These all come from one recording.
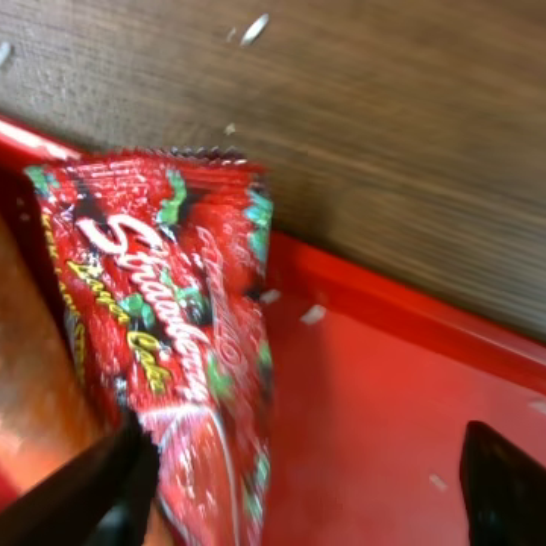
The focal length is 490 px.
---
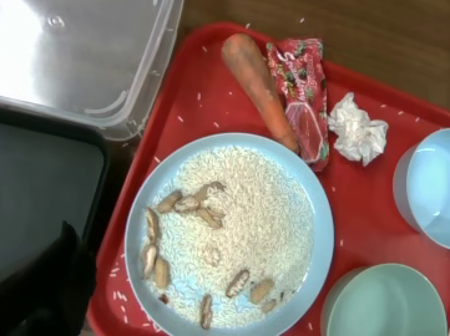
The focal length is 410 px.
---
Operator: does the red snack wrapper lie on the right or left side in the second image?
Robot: right
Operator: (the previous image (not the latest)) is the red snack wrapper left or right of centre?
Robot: left
